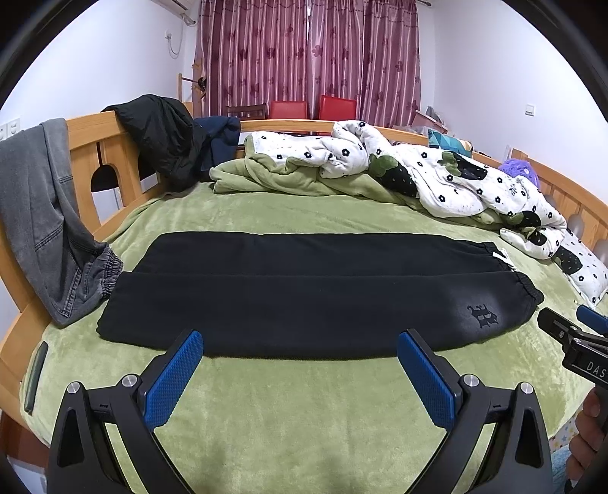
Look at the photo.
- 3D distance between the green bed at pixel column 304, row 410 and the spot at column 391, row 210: 673 millimeters
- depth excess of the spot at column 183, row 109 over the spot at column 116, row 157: 169 millimeters
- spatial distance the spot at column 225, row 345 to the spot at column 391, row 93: 2677 millimeters
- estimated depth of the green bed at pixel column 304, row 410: 232 millimeters
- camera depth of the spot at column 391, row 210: 726 millimeters
